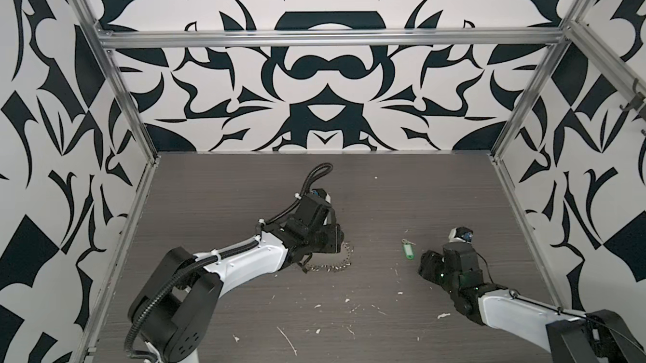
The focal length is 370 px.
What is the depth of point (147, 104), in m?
1.135
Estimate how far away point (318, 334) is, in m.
0.863
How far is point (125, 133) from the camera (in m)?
1.142
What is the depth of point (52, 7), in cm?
81.0
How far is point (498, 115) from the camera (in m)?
1.184
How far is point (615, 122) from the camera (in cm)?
81.3
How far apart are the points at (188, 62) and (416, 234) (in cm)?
81.0
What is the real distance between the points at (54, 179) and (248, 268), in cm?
54.9
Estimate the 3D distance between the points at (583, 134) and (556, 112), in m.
0.131
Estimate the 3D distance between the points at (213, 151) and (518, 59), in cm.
99.1
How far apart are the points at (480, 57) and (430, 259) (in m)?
0.601
